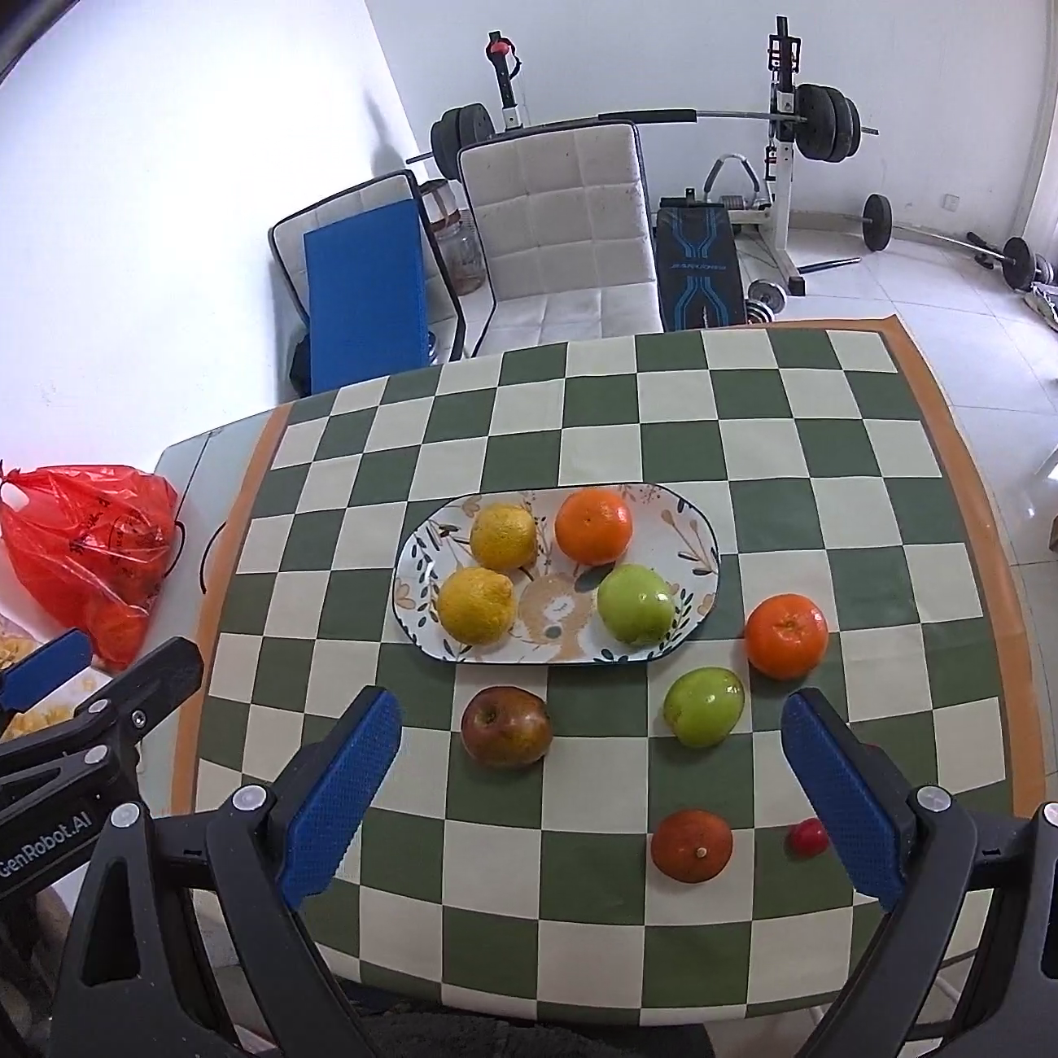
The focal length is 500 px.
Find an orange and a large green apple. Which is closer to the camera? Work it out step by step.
Orange: pixel (594, 523), depth ≈ 37.9 cm
Large green apple: pixel (635, 604), depth ≈ 34.4 cm
Compare the depths: 34.4 < 37.9
Closer to the camera: large green apple
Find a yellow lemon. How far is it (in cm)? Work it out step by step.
Pixel: (477, 601)
Endpoints: (437, 606), (515, 606)
Span in pixels = 515 − 437 = 78 px
Actual span ≈ 5.8 cm
Distance = focal length × actual span / span in pixels = 500 × 5.8 / 78 = 37.2 cm
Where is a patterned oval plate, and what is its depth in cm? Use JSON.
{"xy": [558, 626], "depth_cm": 39.5}
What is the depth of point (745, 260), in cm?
174.3
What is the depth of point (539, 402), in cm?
51.8
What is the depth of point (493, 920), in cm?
30.1
